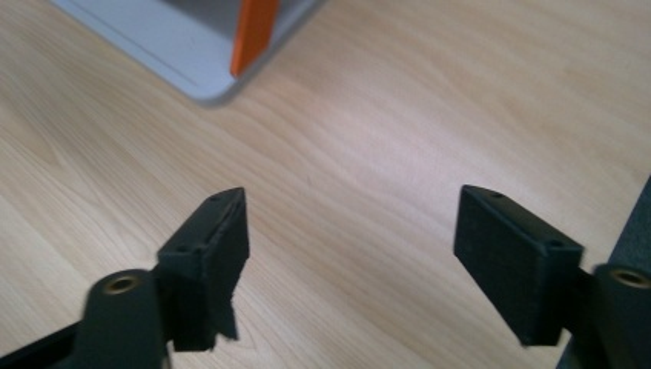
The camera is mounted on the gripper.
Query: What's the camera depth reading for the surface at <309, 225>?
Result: about 21.9 cm
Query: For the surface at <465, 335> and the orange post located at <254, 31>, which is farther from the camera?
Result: the orange post located at <254, 31>
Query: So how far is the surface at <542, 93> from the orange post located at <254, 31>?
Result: about 21.5 cm
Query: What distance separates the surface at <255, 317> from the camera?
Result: about 20.1 cm
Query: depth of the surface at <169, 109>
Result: about 25.2 cm
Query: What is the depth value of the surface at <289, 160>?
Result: about 23.5 cm
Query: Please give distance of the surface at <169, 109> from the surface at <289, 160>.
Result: about 10.3 cm
